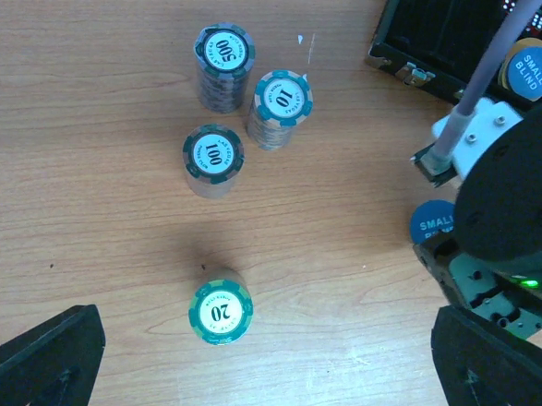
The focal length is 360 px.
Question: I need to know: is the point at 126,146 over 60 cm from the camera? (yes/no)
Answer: No

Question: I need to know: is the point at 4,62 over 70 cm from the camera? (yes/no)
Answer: No

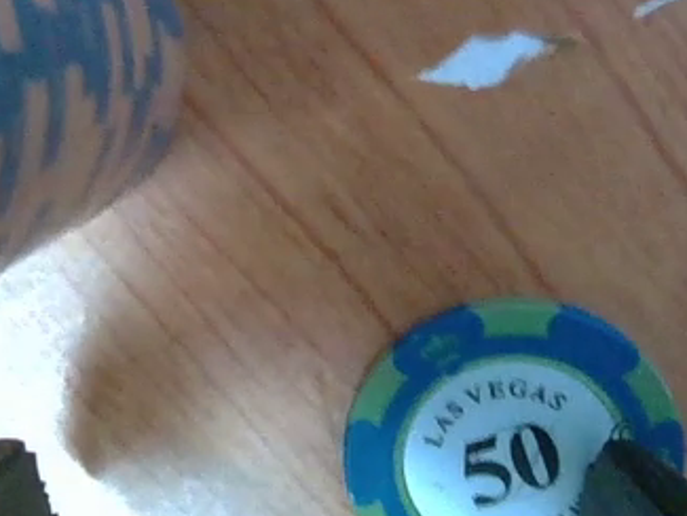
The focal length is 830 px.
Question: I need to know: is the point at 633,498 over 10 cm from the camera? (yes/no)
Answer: No

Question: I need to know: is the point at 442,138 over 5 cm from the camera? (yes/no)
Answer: Yes

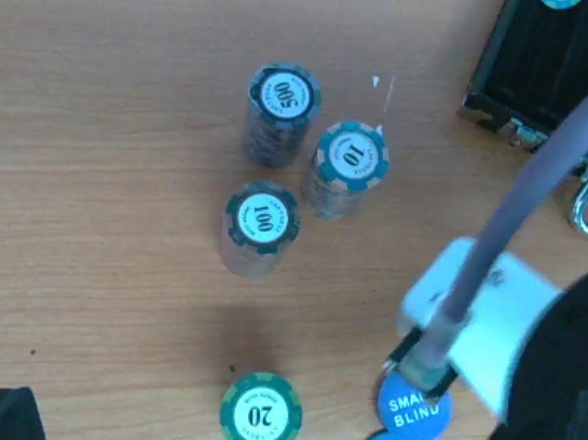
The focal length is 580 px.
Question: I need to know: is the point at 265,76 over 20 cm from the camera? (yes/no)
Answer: Yes

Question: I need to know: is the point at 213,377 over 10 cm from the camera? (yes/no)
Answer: Yes

